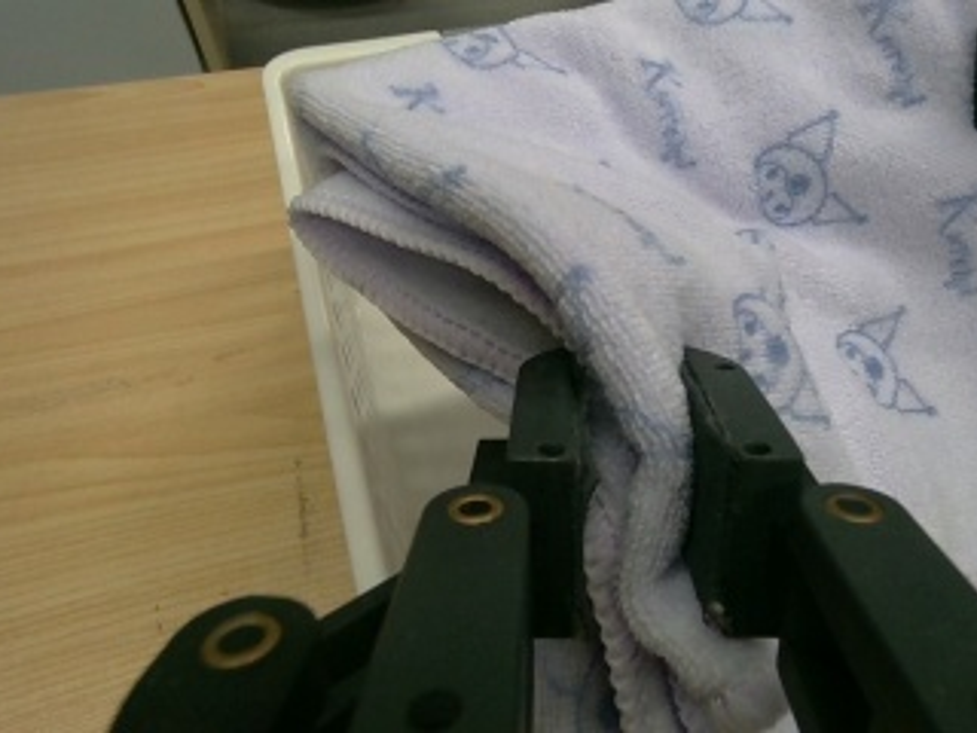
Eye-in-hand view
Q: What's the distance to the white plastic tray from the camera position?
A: 0.233 m
